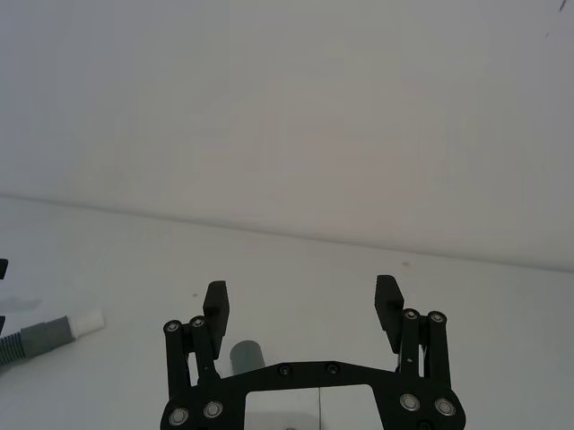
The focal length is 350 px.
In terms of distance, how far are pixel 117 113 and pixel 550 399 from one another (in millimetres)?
596

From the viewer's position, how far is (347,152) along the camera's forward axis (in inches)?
18.43

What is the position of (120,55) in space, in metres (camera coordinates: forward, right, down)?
(0.467, -0.225, -0.215)

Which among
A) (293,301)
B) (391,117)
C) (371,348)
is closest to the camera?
(371,348)

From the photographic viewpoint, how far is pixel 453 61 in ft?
1.30

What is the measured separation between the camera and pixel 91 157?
548mm

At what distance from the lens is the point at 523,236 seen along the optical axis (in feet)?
1.56

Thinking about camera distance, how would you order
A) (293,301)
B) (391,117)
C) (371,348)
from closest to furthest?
(371,348)
(293,301)
(391,117)

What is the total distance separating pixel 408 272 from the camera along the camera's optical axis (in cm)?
43.7

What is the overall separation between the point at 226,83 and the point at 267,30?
84 mm

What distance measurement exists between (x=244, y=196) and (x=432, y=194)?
266 mm

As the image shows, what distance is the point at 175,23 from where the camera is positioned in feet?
1.43

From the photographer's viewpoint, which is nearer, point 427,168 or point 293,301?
point 293,301

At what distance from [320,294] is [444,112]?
0.26 meters

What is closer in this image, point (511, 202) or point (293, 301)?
point (293, 301)

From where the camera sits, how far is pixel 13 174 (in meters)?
0.59

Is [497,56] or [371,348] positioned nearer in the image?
[371,348]

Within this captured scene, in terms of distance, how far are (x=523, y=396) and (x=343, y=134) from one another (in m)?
0.33

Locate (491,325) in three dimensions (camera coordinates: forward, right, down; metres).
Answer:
(0.363, 0.211, 0.115)

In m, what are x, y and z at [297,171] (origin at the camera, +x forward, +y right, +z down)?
(0.495, 0.012, -0.061)

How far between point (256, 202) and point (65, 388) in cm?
32.4

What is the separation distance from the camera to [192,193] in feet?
1.79

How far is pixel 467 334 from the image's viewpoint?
1.146 feet
